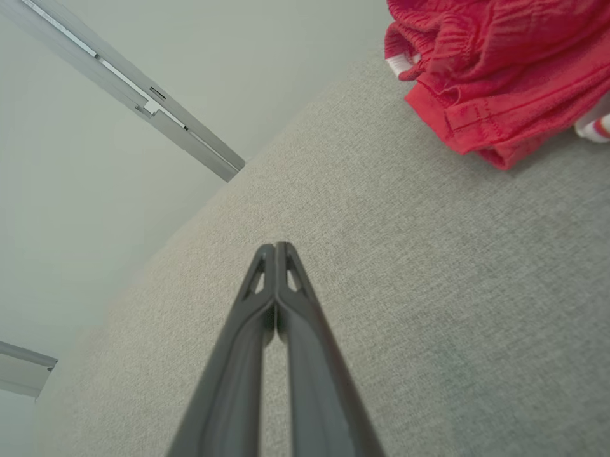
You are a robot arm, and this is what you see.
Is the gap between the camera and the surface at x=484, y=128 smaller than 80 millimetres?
nope
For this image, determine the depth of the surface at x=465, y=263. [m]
0.161 metres
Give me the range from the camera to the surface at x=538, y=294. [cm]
13.8 centimetres
